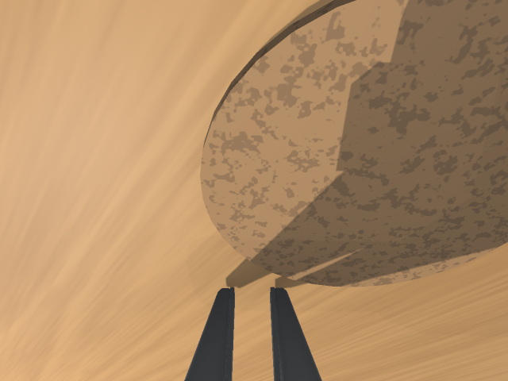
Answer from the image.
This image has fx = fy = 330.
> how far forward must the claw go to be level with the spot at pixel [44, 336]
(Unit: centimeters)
~0.7 cm
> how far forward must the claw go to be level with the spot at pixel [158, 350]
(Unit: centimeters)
~0.6 cm
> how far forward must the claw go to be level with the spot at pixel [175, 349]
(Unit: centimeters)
~0.6 cm
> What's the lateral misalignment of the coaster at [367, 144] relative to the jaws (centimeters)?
2.6 cm to the right
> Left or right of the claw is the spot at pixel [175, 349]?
left
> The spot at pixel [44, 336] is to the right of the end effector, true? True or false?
false
